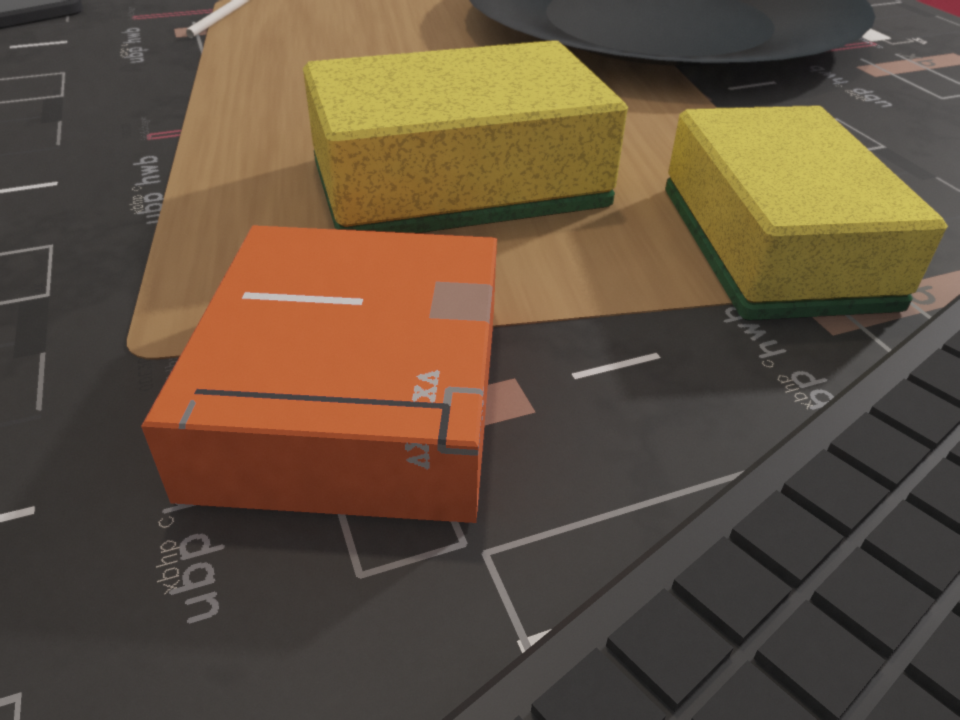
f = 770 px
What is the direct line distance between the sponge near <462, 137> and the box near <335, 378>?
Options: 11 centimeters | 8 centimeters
11 centimeters
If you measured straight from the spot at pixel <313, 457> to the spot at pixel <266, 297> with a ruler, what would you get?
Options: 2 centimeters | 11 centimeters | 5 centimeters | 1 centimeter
5 centimeters
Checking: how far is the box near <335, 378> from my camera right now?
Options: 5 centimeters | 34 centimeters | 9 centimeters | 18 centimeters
18 centimeters
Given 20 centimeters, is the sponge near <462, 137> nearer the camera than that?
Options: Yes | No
No
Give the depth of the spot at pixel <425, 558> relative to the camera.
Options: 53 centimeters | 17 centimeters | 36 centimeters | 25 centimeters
17 centimeters
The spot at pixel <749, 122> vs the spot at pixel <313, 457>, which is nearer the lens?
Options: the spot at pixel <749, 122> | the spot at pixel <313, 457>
the spot at pixel <313, 457>
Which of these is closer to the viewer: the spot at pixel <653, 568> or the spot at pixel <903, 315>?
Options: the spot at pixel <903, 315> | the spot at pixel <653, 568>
the spot at pixel <653, 568>
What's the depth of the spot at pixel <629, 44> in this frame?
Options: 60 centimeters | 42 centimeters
42 centimeters
